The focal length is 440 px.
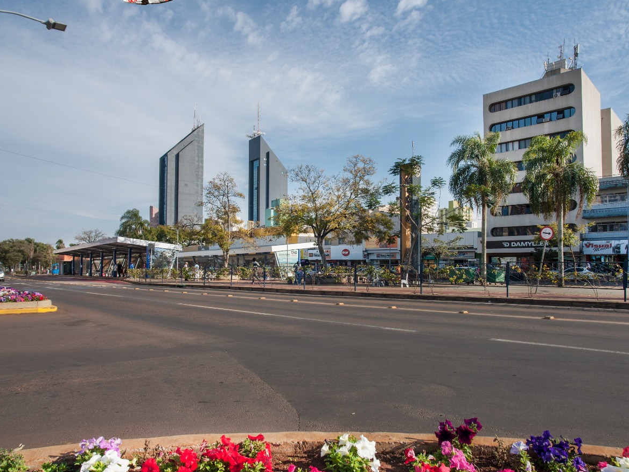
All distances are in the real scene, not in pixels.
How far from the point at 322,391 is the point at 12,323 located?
10.9 m

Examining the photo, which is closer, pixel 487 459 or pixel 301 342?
pixel 487 459

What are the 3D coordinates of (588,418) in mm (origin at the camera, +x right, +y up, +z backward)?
(2561, -1710, -4093)

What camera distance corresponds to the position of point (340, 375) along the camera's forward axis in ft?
19.1

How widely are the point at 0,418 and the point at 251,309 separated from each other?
35.9 ft

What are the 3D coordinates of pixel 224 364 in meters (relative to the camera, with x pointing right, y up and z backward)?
(-1.36, -1.93, -6.58)

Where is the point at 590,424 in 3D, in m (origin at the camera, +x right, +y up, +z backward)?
(2.48, -1.70, -3.93)

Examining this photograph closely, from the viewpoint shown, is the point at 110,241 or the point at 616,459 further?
the point at 110,241

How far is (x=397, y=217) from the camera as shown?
41256 mm

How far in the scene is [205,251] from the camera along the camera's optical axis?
52067mm

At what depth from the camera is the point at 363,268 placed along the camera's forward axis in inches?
1051

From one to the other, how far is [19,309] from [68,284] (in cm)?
2762

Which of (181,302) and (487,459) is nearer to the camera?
(487,459)

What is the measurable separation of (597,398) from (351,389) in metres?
2.62

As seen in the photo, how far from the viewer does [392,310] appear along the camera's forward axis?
14549 millimetres

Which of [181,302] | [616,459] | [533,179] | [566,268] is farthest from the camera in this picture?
[533,179]

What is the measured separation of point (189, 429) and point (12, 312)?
1388 centimetres

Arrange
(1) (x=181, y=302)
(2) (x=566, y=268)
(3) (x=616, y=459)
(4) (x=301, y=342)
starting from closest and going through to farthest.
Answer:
(3) (x=616, y=459) < (4) (x=301, y=342) < (1) (x=181, y=302) < (2) (x=566, y=268)

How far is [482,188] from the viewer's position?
105 feet

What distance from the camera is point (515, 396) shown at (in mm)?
4775

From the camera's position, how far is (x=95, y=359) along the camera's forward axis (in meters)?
7.03

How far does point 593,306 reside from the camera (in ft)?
51.2

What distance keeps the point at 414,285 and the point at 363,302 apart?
28.9 ft
